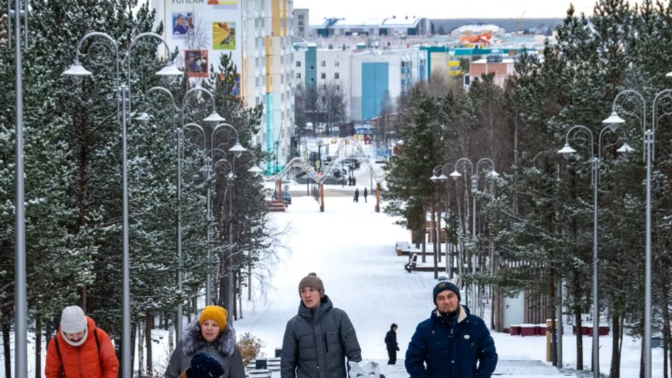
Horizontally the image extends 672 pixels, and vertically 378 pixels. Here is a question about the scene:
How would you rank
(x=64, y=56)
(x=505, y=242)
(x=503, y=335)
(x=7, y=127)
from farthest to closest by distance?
(x=503, y=335) > (x=505, y=242) > (x=64, y=56) > (x=7, y=127)

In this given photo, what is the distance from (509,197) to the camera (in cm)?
5780

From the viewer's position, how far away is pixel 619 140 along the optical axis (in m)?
44.0

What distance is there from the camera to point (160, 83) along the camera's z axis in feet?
142

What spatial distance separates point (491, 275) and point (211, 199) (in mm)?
11542

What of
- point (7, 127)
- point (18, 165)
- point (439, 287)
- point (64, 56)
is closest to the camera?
point (439, 287)

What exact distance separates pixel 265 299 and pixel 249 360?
22.9 metres

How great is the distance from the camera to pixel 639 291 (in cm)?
4065

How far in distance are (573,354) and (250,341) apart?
16.8 meters

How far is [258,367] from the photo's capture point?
1718 inches

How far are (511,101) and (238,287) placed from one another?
15.6m

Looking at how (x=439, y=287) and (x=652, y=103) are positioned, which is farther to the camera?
(x=652, y=103)

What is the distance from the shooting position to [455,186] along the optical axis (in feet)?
233

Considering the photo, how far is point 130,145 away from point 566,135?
16.4 m

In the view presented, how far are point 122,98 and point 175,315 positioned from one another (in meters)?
14.2

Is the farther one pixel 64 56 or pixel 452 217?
pixel 452 217

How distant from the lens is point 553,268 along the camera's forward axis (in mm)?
47548

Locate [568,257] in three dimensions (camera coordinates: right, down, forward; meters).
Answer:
(7.59, 2.23, 44.54)

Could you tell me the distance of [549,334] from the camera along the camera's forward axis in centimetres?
5170

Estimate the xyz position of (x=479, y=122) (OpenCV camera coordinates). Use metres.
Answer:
(7.33, -3.41, 69.95)

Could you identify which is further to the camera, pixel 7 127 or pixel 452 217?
pixel 452 217

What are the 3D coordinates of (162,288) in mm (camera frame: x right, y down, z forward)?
(-4275, 2455, 33810)

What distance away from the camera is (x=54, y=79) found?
95.1 feet
